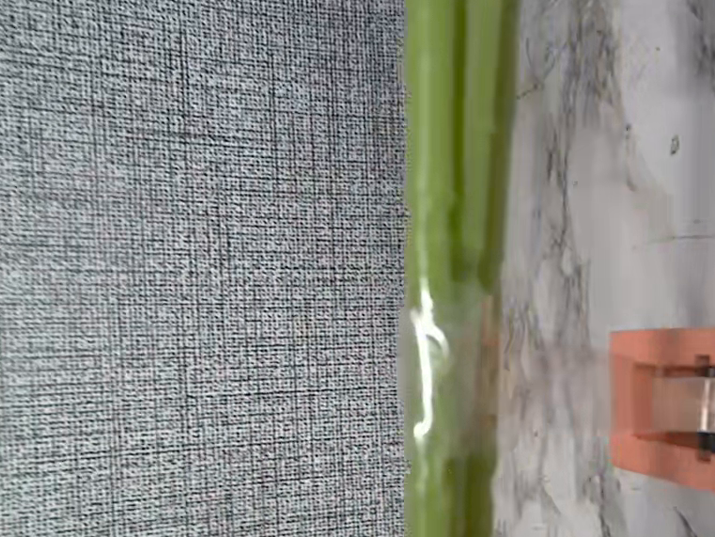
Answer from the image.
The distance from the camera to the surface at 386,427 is 539mm.
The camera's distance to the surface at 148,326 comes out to 514mm.
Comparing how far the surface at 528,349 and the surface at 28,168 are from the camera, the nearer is the surface at 528,349.
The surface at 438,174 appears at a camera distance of 65mm.
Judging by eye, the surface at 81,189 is 513mm from the camera.
